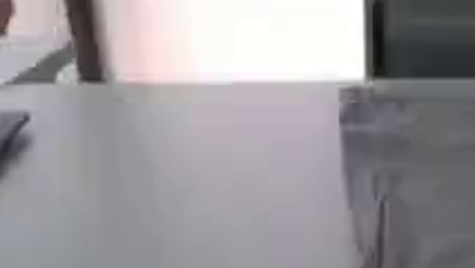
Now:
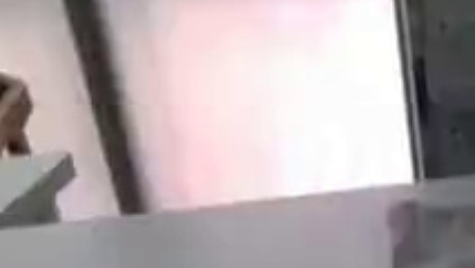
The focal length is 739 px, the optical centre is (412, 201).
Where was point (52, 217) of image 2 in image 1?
[59, 84]
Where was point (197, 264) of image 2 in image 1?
[189, 116]
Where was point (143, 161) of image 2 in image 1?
[113, 75]
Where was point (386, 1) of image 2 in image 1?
out of view
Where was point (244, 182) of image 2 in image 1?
hidden
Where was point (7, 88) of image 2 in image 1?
out of view
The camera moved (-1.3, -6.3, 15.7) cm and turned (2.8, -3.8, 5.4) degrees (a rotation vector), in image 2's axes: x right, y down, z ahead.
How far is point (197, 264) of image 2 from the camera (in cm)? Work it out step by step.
In image 1: (189, 116)
Lens distortion: small
Corrected for the turn = (189, 116) rotated by (-2.8, 3.8, -5.4) degrees = (237, 172)
Disparity in y = 172 - 264 = -92 px
Pixels from centre = 172 - 201 = -29 px
Depth = (focal length * move down - pixels from centre * move ahead) / disparity = (739 * (-6.3) - (-29) * 15.7) / (-92) = (-4655.7 - (-455.3)) / (-92) = -4200.4 / (-92) = 45.7 cm
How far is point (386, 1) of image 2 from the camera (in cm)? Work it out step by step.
In image 1: out of view, so can't triangulate
Depth ≈ 156.8 cm
